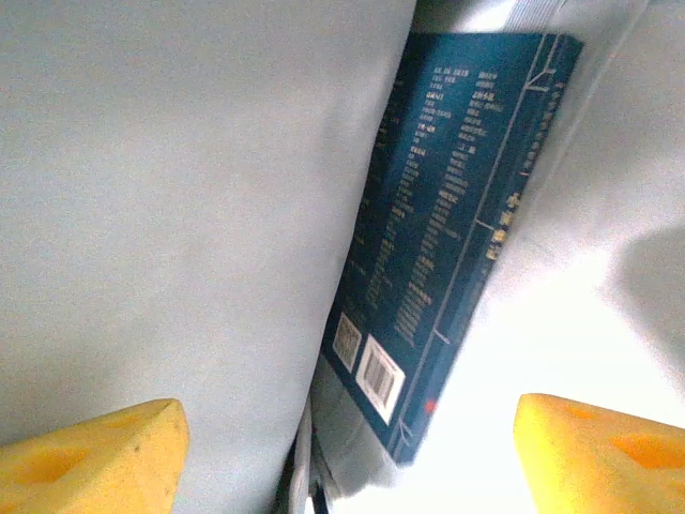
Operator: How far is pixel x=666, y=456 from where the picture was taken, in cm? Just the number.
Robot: 7
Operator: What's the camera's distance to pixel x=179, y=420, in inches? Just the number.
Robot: 4
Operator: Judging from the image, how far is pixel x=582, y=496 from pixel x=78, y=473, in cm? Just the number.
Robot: 8
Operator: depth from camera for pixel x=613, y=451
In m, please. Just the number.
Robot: 0.07
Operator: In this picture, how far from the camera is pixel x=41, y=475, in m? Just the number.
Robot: 0.07
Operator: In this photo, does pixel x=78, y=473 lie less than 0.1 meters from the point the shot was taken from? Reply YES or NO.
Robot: YES
